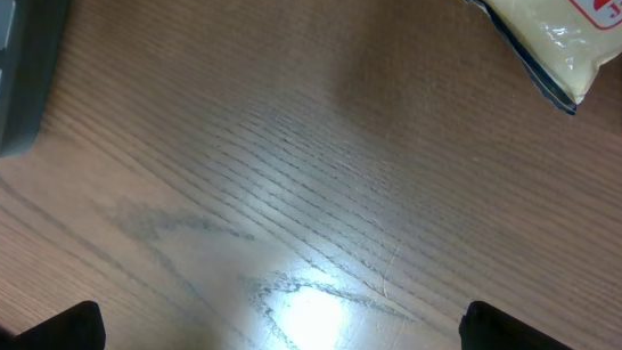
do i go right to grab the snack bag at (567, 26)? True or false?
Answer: True
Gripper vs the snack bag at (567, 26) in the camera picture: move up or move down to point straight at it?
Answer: Up
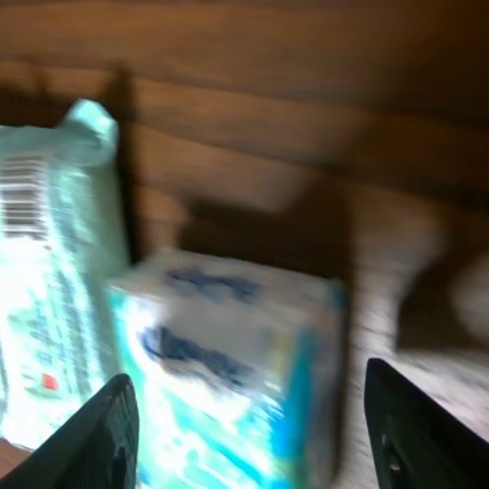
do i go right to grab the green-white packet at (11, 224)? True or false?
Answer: False
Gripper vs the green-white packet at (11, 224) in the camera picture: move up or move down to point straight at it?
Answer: Up
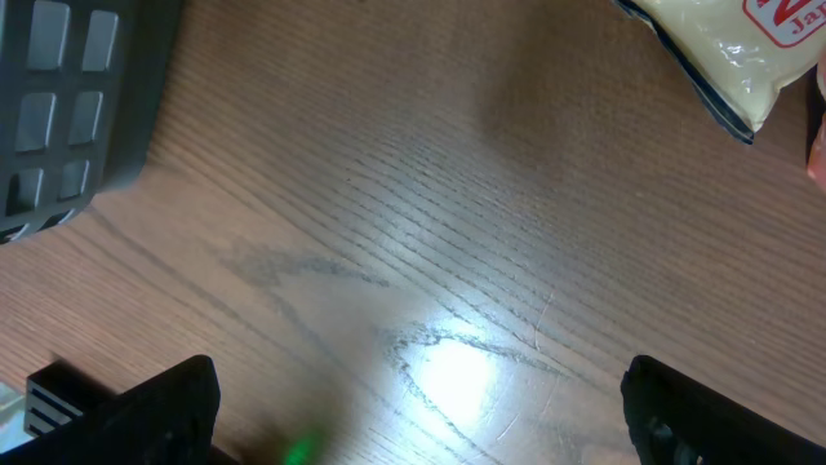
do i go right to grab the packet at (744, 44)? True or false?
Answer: True
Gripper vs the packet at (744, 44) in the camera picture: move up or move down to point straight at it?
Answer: Up
